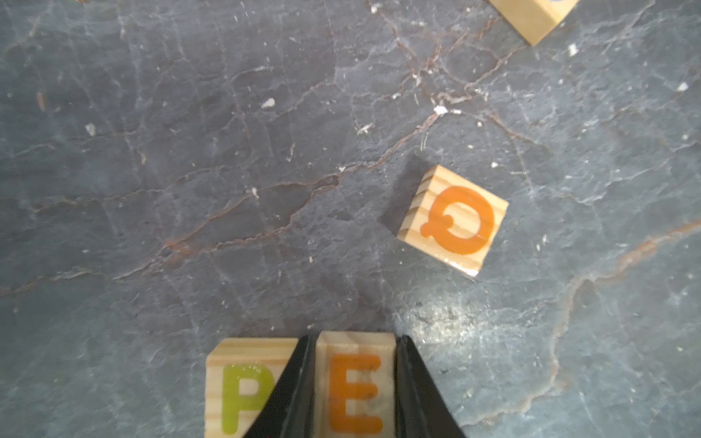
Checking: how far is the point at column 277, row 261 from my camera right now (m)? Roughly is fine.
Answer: About 0.10 m
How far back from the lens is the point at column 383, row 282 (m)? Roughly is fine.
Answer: About 0.10 m
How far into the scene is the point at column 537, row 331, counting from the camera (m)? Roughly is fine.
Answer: About 0.10 m
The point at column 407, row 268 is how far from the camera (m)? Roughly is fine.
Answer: About 0.10 m
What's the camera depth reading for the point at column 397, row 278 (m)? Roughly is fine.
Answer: About 0.10 m
